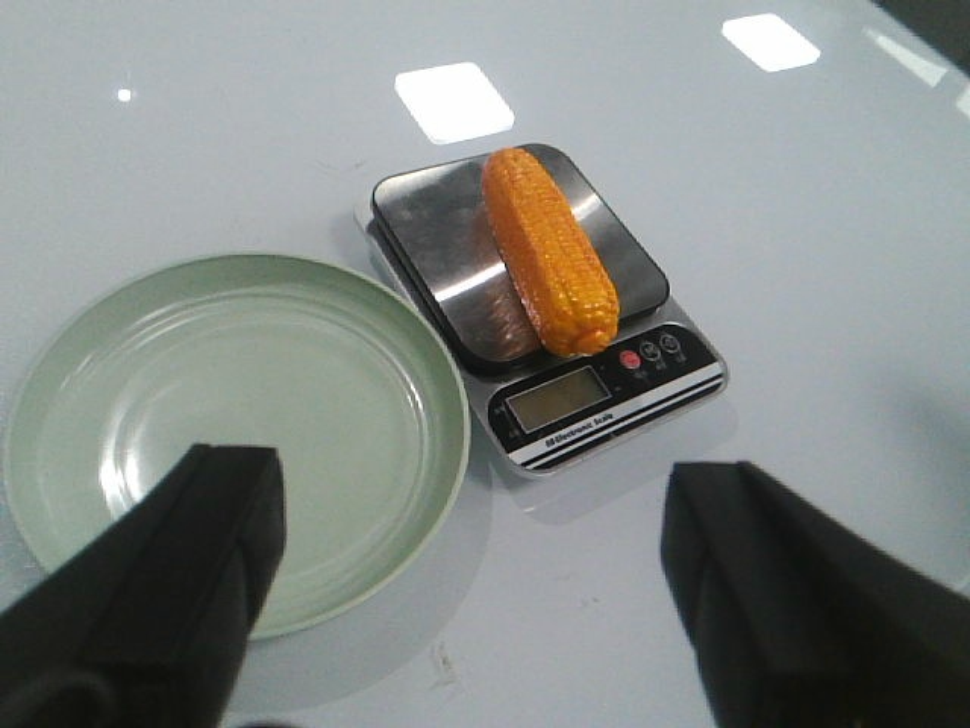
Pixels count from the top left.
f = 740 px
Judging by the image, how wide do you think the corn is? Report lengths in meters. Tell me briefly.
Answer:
Somewhere near 0.044 meters.
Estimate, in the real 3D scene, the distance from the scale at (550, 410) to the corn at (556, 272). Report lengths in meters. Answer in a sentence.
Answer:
The distance is about 0.070 meters.
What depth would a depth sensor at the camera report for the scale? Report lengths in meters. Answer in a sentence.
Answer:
I'd say 0.376 meters.
